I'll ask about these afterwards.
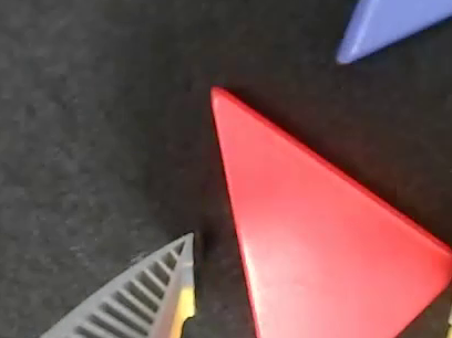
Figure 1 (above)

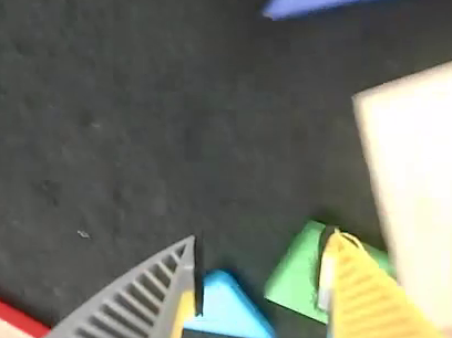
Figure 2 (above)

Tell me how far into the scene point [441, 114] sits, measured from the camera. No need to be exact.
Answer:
16 cm
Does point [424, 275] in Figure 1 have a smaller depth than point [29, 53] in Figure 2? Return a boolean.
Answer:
true
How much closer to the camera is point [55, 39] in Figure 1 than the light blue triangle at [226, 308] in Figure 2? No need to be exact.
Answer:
9 cm
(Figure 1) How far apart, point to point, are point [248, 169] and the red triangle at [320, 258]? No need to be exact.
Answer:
3 cm
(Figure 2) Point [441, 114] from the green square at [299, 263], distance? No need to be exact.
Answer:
7 cm
